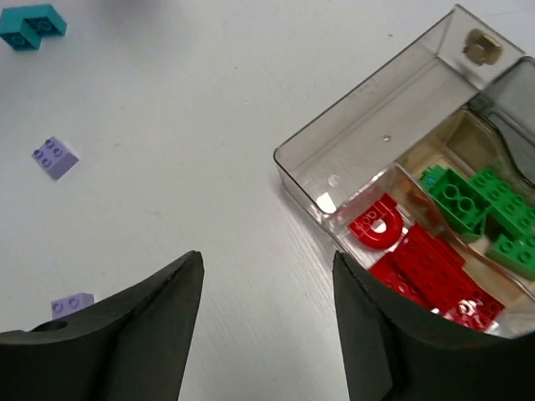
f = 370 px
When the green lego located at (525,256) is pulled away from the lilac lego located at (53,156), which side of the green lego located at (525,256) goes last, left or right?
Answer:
left
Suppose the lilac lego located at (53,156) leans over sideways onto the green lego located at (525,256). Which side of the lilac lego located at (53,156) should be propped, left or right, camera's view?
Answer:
right
